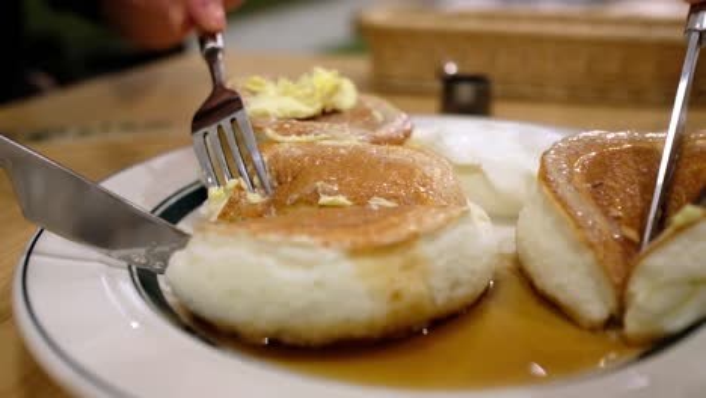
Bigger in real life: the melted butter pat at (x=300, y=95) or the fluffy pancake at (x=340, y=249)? the fluffy pancake
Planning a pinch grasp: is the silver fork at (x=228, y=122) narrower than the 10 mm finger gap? no
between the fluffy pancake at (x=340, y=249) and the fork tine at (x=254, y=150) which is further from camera the fork tine
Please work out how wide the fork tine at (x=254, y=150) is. 4 mm
